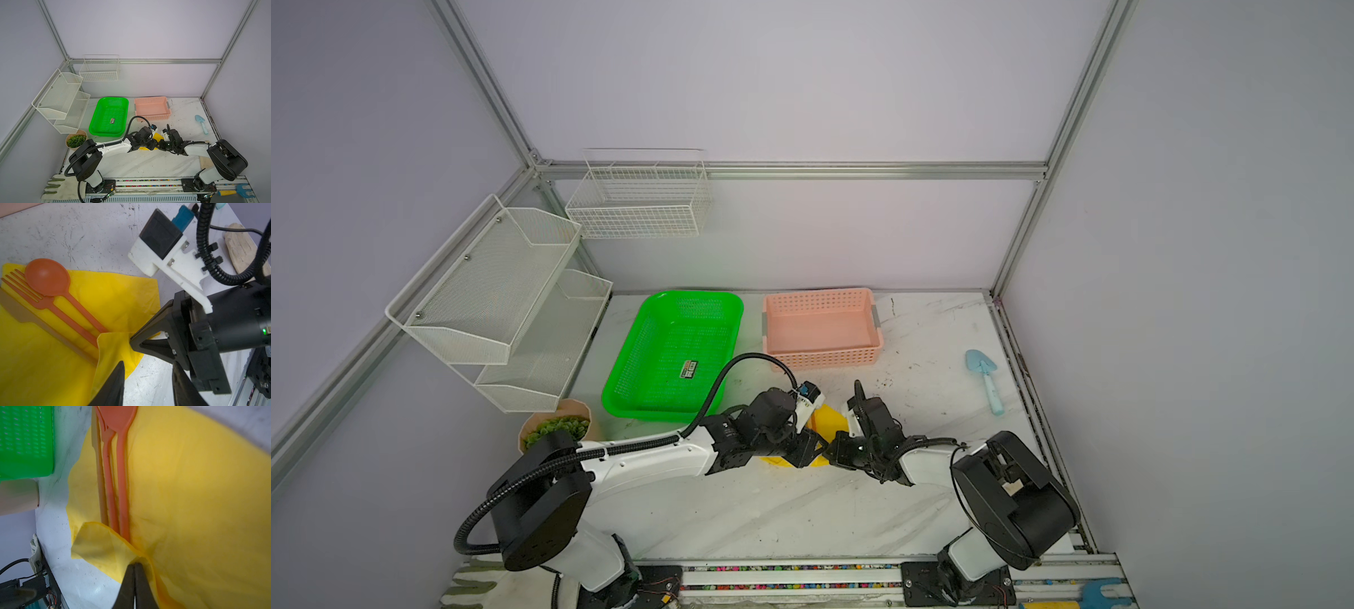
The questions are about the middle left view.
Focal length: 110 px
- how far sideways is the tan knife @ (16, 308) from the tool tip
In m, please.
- 0.153 metres to the left
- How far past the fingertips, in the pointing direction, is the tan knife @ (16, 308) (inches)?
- 2.2 inches
